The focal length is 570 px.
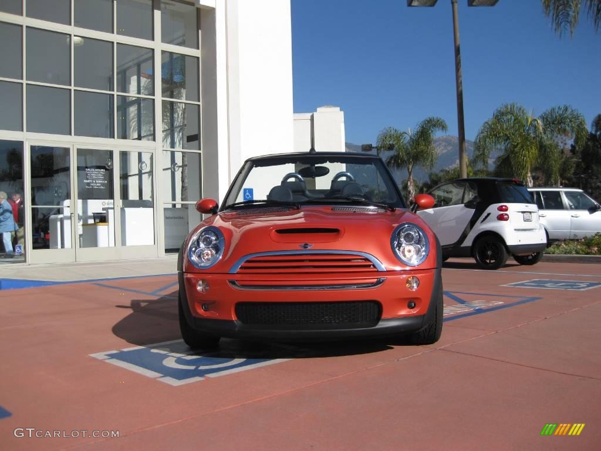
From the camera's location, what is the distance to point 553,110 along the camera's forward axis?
2759cm

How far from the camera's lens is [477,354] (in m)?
3.87

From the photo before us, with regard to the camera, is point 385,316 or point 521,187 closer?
point 385,316

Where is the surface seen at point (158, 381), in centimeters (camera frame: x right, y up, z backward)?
(-86, -95, -345)

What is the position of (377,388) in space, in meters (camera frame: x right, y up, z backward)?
(0.43, -0.92, -3.19)

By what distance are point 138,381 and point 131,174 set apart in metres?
10.4

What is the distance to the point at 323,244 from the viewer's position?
3602mm

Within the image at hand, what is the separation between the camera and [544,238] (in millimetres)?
10234

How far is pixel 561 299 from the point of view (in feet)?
20.8

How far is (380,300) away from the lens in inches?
139

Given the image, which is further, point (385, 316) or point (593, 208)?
point (593, 208)

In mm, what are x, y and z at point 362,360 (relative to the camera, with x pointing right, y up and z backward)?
(415, -903, -3803)

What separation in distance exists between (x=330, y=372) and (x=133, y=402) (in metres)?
1.19

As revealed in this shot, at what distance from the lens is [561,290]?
7.07 metres

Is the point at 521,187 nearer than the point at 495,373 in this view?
No

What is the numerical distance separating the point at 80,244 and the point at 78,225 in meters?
0.42

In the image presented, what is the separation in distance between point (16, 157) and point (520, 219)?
32.4 ft

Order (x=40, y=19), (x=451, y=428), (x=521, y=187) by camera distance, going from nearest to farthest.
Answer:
(x=451, y=428) → (x=521, y=187) → (x=40, y=19)

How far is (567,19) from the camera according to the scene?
15.2m

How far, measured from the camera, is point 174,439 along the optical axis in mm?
2551

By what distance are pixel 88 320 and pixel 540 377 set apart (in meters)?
4.35

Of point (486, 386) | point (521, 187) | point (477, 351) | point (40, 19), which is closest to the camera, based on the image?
point (486, 386)

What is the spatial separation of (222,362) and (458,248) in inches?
290
